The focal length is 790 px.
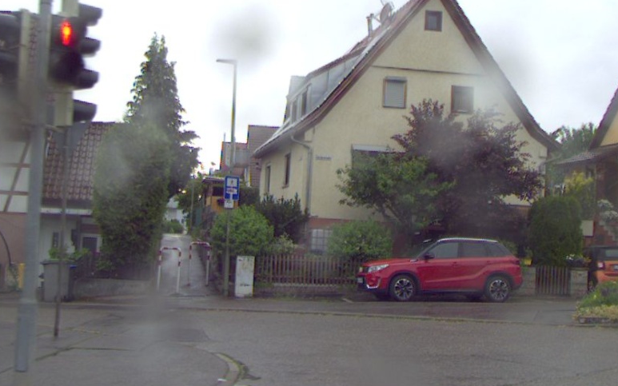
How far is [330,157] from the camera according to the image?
25892 millimetres

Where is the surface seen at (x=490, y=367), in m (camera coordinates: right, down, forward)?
(2.03, 1.90, 9.09)

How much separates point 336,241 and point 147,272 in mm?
5365

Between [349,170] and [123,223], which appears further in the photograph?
[349,170]

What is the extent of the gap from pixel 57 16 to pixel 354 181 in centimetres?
1841

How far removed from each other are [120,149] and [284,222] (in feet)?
22.1

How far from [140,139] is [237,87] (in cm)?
294

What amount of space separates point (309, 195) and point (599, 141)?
13.6 metres

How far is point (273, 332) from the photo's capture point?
1221 centimetres

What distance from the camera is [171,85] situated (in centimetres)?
2990

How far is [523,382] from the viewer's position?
8267 millimetres

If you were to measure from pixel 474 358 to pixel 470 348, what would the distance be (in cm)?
81

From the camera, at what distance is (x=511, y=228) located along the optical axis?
88.0 ft

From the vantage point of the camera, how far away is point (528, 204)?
83.6 ft

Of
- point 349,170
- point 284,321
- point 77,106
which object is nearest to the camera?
point 77,106

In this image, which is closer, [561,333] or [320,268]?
[561,333]

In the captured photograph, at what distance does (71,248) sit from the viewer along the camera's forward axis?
68.4ft

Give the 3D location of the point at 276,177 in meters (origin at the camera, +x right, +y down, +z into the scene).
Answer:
(-1.28, -0.53, 29.49)

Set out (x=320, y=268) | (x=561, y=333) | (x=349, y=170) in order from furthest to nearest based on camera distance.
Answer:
(x=349, y=170)
(x=320, y=268)
(x=561, y=333)

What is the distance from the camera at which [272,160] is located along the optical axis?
100 feet

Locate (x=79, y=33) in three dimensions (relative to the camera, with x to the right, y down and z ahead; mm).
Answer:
(-1865, -1238, 6272)

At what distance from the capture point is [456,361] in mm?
9462

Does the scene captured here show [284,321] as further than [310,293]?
No
